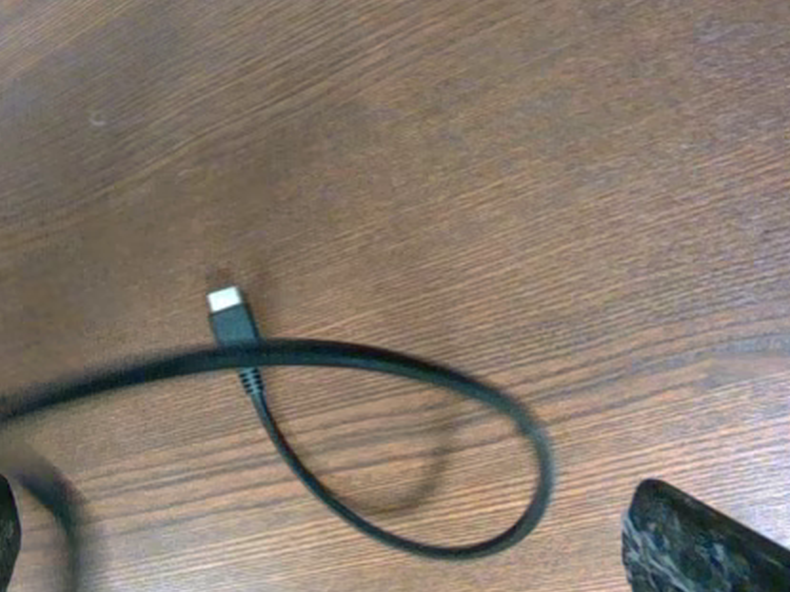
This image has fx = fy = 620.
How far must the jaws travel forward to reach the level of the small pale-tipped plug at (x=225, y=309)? 208 mm
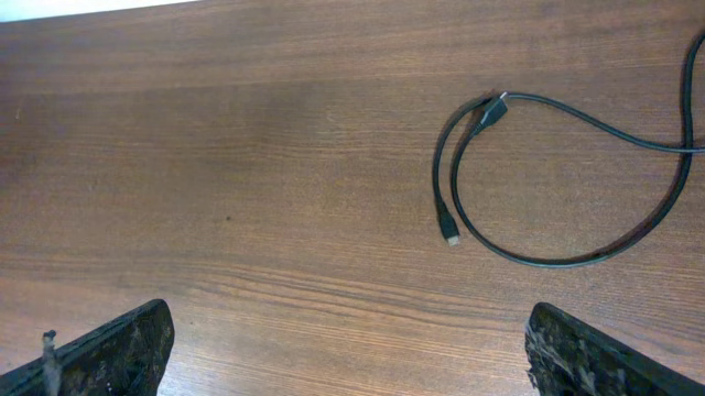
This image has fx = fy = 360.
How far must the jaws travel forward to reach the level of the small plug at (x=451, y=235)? 240 mm
